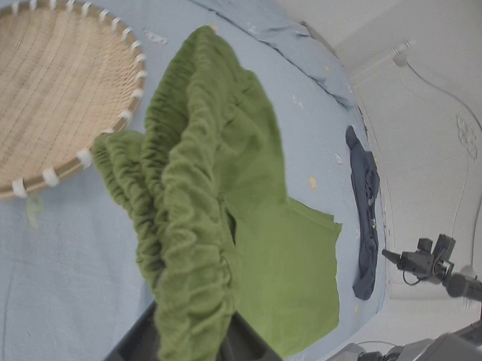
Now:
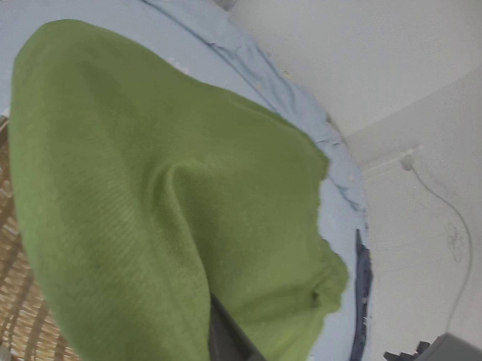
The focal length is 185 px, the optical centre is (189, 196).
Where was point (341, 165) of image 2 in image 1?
[312, 56]
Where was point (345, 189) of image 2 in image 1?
[322, 80]
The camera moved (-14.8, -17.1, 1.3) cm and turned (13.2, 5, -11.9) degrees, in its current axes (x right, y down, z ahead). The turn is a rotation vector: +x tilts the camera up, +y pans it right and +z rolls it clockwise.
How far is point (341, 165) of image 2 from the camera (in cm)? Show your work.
Same point in image 1: (312, 56)
Lens distortion: too large to triangulate
Estimated depth ≈ 64.2 cm
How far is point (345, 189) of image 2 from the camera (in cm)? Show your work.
Same point in image 1: (322, 80)
Lens distortion: too large to triangulate
Estimated depth ≈ 68.0 cm
